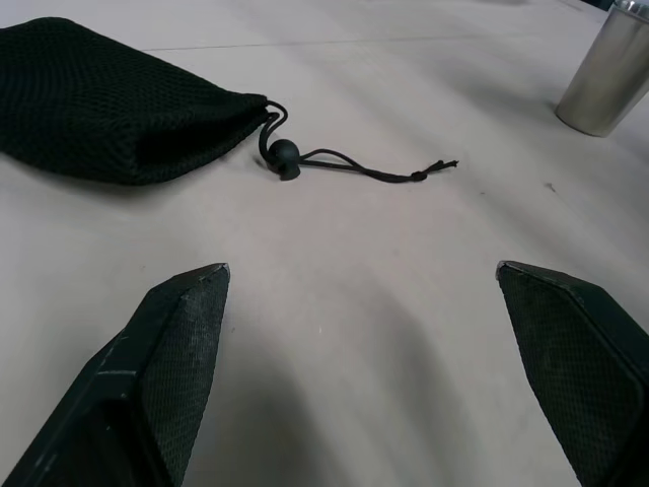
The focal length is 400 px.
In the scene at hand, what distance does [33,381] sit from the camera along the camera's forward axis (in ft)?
0.347

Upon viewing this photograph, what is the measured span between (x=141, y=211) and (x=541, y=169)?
231 millimetres

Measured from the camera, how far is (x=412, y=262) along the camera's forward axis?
16.9 cm

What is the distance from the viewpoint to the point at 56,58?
0.623ft

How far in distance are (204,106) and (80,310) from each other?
0.366 feet

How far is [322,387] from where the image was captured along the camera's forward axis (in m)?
0.124

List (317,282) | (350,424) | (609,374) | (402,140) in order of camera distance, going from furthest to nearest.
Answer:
(402,140)
(317,282)
(350,424)
(609,374)

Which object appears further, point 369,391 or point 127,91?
point 127,91

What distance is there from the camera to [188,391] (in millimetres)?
73

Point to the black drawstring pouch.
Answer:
(113,101)

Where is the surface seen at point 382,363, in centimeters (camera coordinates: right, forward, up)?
(1.9, 13.3, -4.0)

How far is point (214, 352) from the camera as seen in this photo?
0.305 ft

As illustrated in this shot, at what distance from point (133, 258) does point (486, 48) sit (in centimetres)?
40.9

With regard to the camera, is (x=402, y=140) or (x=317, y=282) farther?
(x=402, y=140)

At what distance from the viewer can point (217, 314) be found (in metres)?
0.098

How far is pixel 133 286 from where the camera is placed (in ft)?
0.434

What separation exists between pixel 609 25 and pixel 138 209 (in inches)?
13.08

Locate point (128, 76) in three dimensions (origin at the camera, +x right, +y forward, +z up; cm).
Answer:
(-9.5, 19.2, 8.2)
